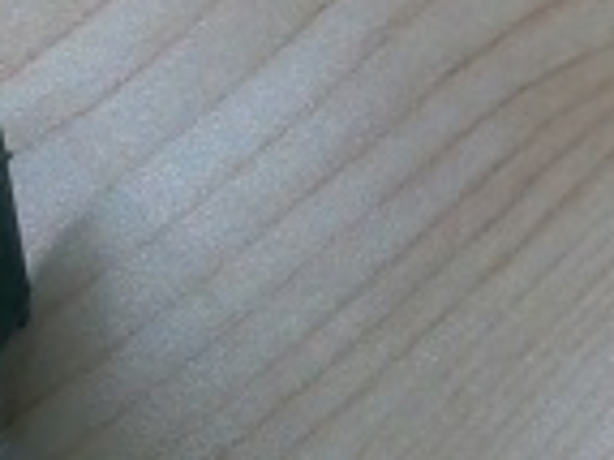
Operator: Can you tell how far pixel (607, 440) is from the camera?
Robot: 0.091 m
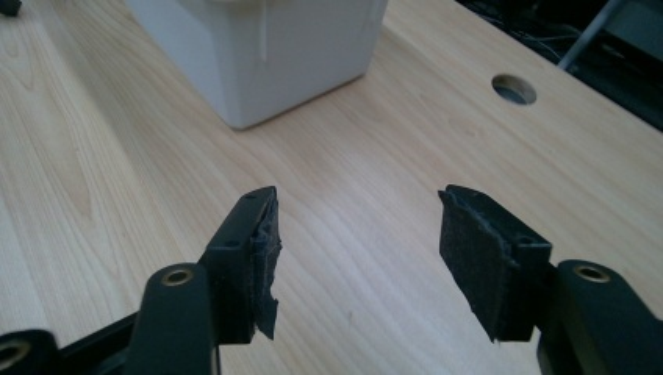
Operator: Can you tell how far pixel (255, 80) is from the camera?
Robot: 0.246 m
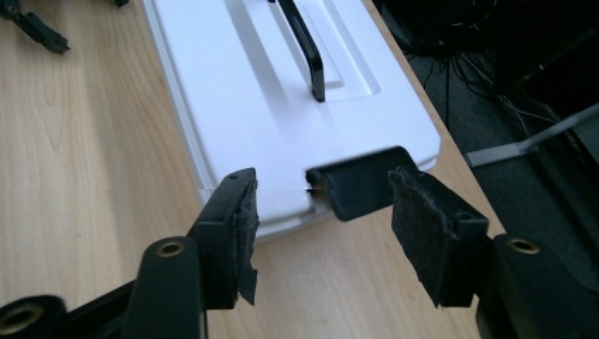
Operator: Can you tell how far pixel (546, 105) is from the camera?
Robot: 1.661 m
